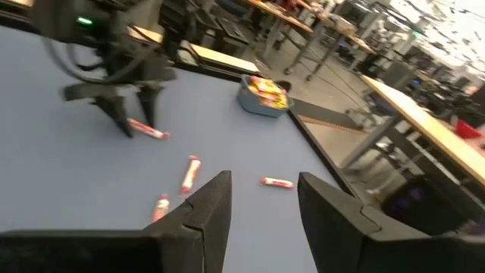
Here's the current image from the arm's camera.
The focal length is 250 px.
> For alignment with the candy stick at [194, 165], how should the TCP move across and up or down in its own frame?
97 mm to the left; 139 mm down
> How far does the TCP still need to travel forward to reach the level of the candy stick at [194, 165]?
283 mm
